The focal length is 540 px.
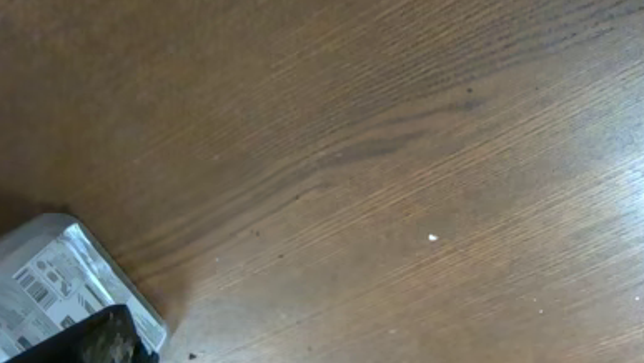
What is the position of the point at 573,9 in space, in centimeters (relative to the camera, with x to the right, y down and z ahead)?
(12.5, -8.6, 24.9)

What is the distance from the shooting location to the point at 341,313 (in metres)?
0.350

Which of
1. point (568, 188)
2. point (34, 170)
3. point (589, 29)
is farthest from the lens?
point (34, 170)

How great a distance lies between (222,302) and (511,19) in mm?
244

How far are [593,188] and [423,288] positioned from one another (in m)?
0.118

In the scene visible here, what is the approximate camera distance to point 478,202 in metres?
0.303

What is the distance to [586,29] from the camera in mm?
252

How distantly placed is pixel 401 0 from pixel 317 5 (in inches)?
1.68

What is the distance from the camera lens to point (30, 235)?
323 millimetres

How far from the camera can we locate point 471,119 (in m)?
0.282

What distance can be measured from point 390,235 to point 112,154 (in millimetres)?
165

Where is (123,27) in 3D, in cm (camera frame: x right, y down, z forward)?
(-10.1, -8.0, 28.9)

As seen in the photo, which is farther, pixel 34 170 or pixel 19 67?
pixel 34 170

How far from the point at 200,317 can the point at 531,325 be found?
0.692 feet

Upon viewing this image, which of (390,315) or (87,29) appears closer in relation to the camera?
(87,29)

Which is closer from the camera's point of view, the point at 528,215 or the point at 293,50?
the point at 293,50

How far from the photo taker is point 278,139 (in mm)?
304

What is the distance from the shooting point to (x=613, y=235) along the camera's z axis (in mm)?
298

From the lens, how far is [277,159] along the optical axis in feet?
1.014

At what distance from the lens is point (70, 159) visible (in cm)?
32.9

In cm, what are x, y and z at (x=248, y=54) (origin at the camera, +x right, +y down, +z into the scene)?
(-3.7, -6.7, 28.5)

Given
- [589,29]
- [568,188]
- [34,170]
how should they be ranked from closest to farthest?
1. [589,29]
2. [568,188]
3. [34,170]

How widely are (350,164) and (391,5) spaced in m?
0.090
